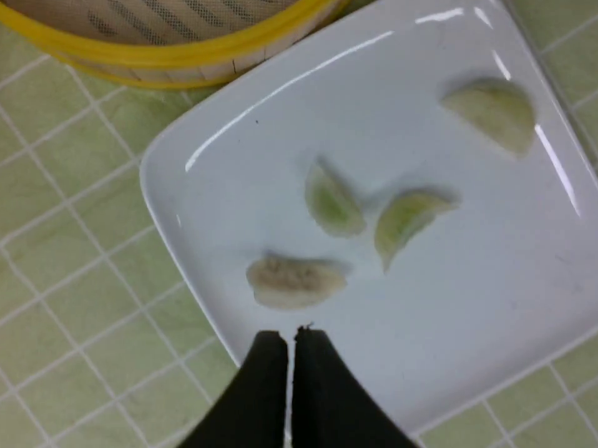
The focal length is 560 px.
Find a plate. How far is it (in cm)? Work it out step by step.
Position in the image: (509, 281)
Opposite edges: (209, 320), (567, 123)
Size in pixels = √((567 - 209)² + (320 - 123)²) = 409 px
Actual size ≈ 23.5 cm
Distance from the camera = focal length × actual size / size in pixels = 560 × 23.5 / 409 = 32.2 cm
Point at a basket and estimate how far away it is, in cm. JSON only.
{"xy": [96, 29], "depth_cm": 29.2}
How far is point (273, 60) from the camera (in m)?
0.312
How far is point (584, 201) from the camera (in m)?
0.335
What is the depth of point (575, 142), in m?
0.325
